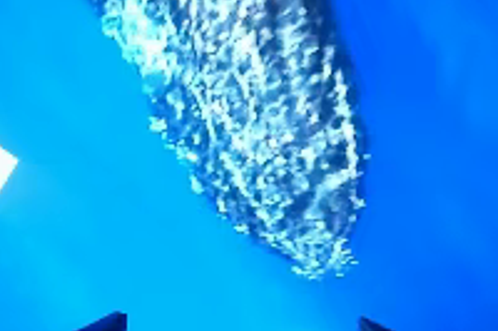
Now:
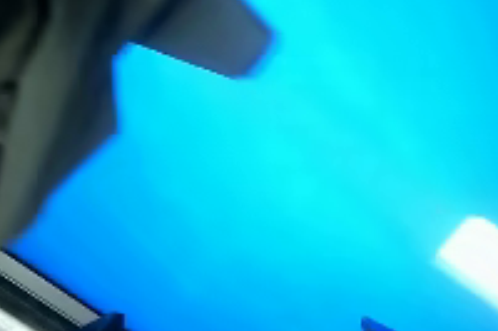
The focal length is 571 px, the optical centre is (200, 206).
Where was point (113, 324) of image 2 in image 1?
on the gripper
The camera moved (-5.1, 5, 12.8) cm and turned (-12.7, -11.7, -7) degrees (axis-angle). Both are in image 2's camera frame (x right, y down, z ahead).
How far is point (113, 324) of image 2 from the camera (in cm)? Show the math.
In image 1: it moves with the camera, so can't triangulate
Estimated depth ≈ 15.5 cm
